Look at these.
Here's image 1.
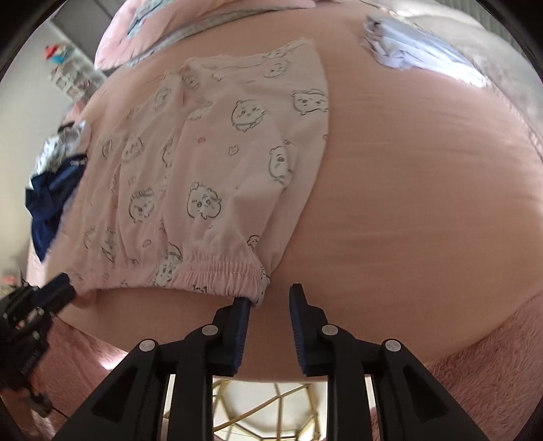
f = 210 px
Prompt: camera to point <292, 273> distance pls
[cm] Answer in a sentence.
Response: Relative to the camera, point <292, 273> sits at a depth of 15.3 cm.

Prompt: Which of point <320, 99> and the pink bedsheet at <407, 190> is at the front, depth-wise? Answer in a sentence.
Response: The nearer to the camera, of point <320, 99> and the pink bedsheet at <407, 190>, is the pink bedsheet at <407, 190>.

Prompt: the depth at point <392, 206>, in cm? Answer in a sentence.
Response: Measured from the camera, point <392, 206> is 14.3 cm away.

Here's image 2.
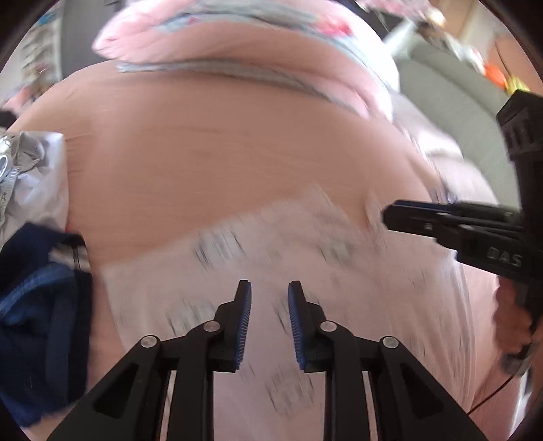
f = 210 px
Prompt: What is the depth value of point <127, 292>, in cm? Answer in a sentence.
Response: Point <127, 292> lies at roughly 14.5 cm from the camera.

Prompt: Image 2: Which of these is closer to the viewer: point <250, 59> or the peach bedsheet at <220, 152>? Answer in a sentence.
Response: Between the peach bedsheet at <220, 152> and point <250, 59>, the nearer to the camera turns out to be the peach bedsheet at <220, 152>.

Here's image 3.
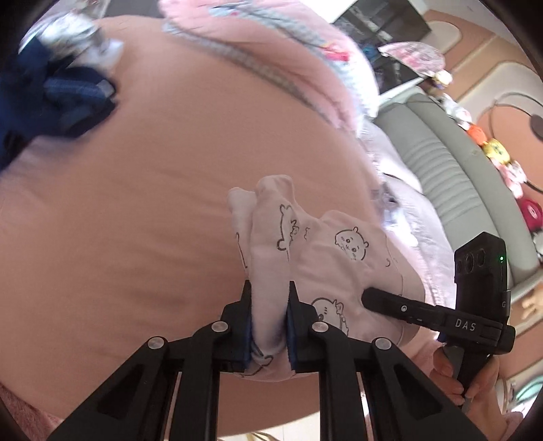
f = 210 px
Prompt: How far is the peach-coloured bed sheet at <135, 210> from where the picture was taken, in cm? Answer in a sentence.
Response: The peach-coloured bed sheet at <135, 210> lies at roughly 15.7 cm from the camera.

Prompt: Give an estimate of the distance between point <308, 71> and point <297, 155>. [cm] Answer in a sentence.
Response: The estimated distance from point <297, 155> to point <308, 71> is 39.5 cm.

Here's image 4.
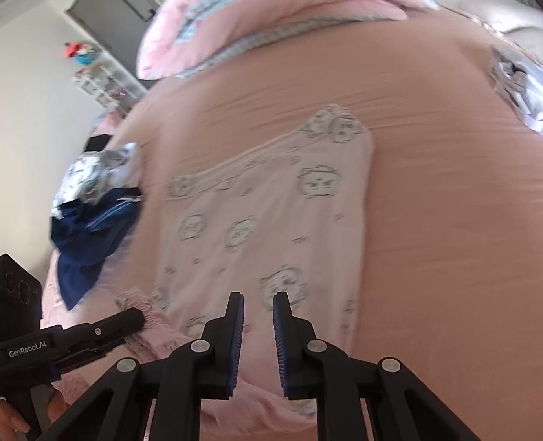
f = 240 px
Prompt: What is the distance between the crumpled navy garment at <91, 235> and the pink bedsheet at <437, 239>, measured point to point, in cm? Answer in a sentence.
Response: The distance of the crumpled navy garment at <91, 235> from the pink bedsheet at <437, 239> is about 47.0 cm.

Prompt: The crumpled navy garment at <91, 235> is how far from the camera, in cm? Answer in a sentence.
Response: Relative to the camera, the crumpled navy garment at <91, 235> sits at a depth of 33.3 cm.

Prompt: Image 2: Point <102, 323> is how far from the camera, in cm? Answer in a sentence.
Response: In camera coordinates, point <102, 323> has a depth of 12.3 cm.

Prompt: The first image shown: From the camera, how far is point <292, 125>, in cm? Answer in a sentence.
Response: Point <292, 125> lies at roughly 17.8 cm from the camera.

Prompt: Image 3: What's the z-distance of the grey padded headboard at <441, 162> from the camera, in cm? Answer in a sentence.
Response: The camera's distance to the grey padded headboard at <441, 162> comes out to 79.7 cm.

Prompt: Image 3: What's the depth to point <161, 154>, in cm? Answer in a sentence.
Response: In camera coordinates, point <161, 154> has a depth of 19.9 cm.

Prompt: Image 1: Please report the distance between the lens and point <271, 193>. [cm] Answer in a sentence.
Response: Point <271, 193> is at a depth of 15.6 cm.

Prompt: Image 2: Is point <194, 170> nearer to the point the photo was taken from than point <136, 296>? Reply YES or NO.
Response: NO

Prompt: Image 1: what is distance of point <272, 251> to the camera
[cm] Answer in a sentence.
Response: Judging by eye, point <272, 251> is 15.8 cm from the camera.

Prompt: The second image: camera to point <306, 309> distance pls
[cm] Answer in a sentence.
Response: Measured from the camera, point <306, 309> is 9.1 cm away.

